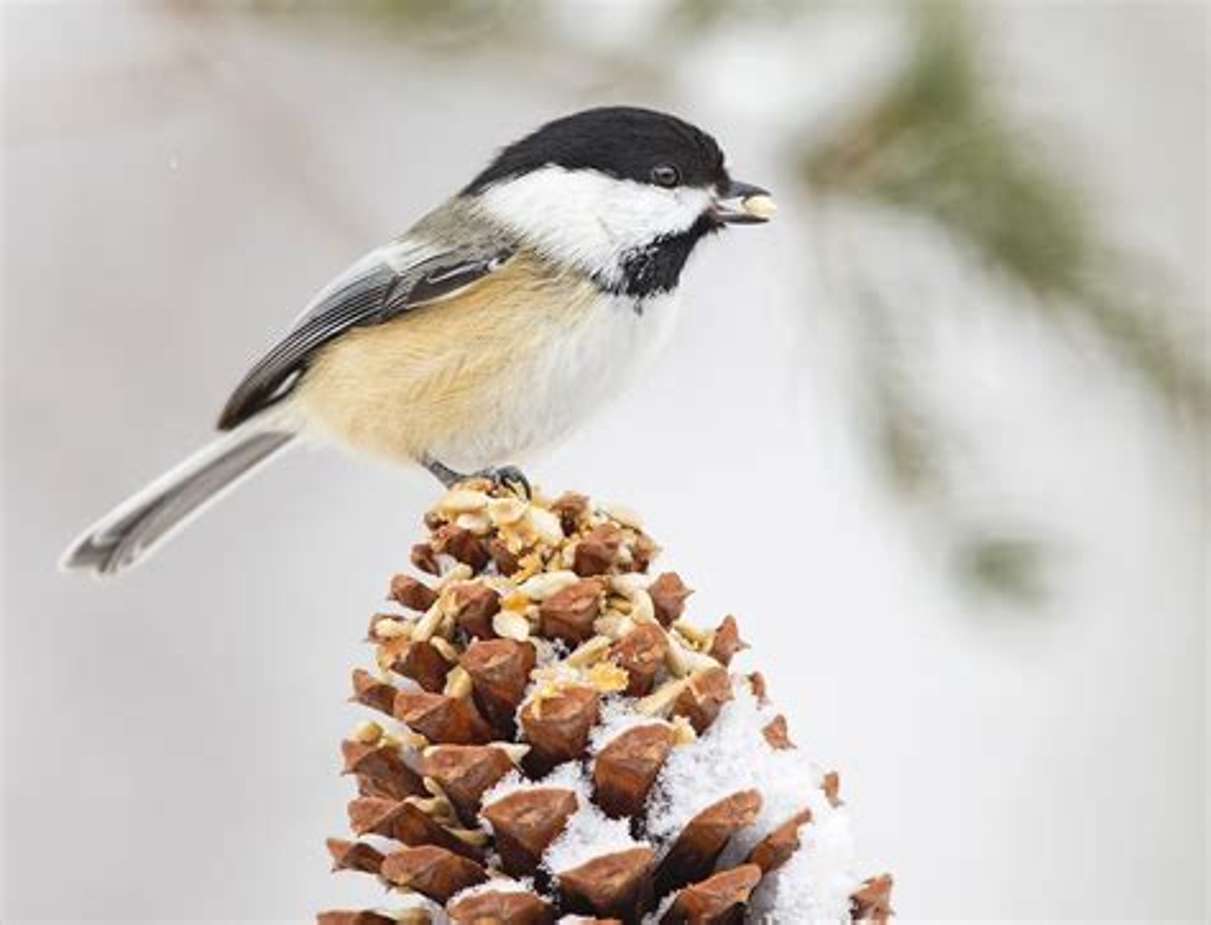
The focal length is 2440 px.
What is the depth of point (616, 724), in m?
0.274
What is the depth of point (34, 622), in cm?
56.4
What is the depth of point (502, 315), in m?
0.393
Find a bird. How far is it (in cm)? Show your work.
Position in the image: (473, 320)
Opposite edges: (65, 565), (724, 162)
Size in the image = √((724 − 65)² + (565 − 162)²) = 772 px
Actual size ≈ 12.6 cm
Distance from the camera = focal length × actual size / size in the image = 2440 × 12.6 / 772 = 39.8 cm
